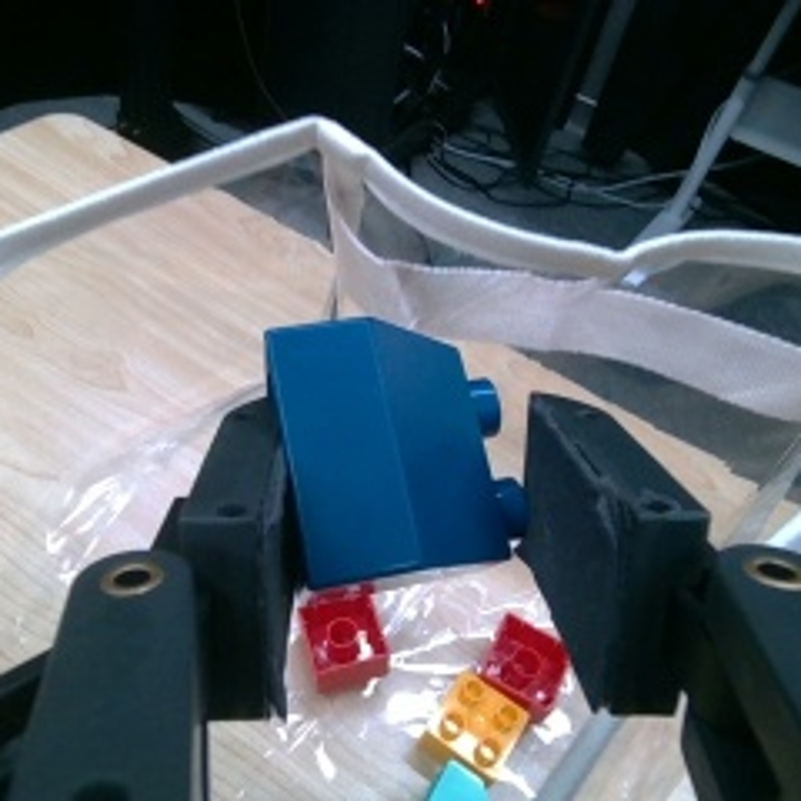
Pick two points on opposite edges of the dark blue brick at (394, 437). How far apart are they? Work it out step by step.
Actual size ≈ 3.3 cm
Endpoints: (371, 320), (420, 568)
Size in the image = sqrt((420 - 371)^2 + (568 - 320)^2) = 253 px
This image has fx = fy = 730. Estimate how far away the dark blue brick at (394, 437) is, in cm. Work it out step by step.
Distance = focal length * actual size / size in the image = 730 * 3.3 / 253 = 9.5 cm
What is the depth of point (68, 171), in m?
0.517
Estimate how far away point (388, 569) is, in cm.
8.5
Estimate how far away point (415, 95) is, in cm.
179.5
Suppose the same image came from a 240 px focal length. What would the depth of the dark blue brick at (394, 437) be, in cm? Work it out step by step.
Distance = focal length * actual size / size in the image = 240 * 3.3 / 253 = 3.1 cm
